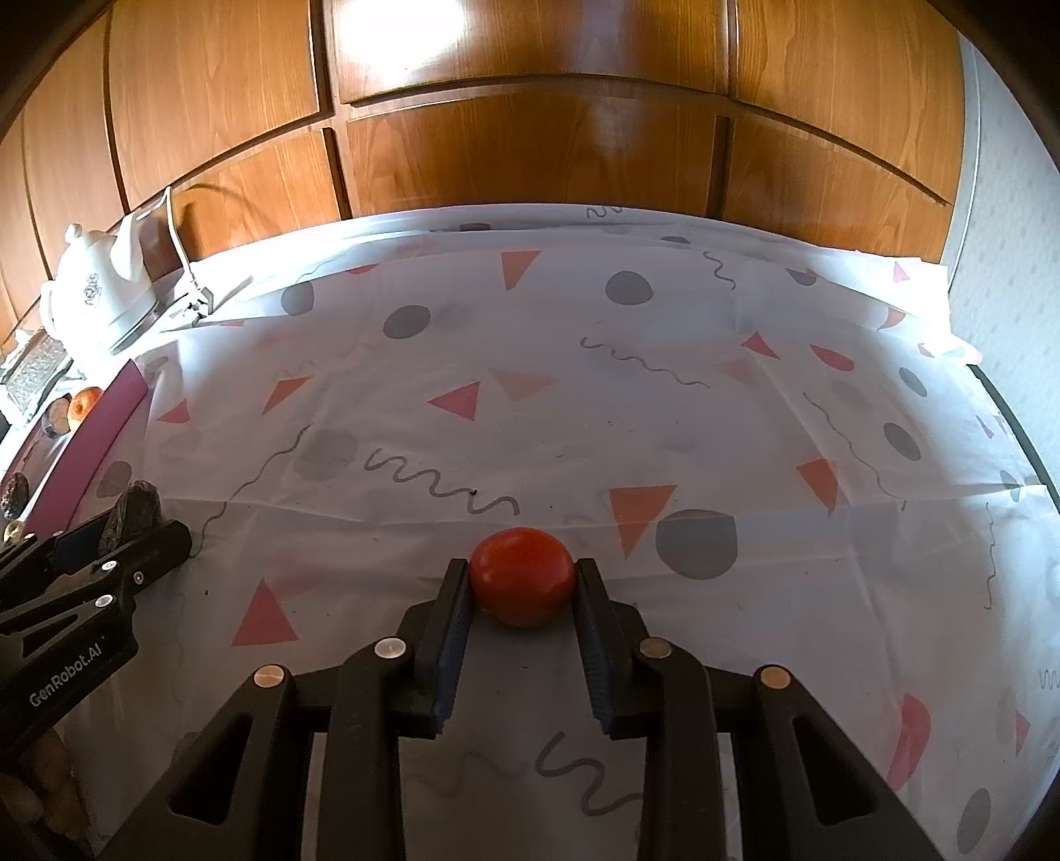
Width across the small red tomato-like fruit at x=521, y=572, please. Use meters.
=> Approximately 0.029 meters.
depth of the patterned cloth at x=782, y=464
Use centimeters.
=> Approximately 14.7 centimeters.
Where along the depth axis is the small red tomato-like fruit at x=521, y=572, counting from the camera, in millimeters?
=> Approximately 106 millimeters.
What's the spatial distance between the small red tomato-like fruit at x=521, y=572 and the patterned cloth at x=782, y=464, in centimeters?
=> Approximately 12.0 centimeters.
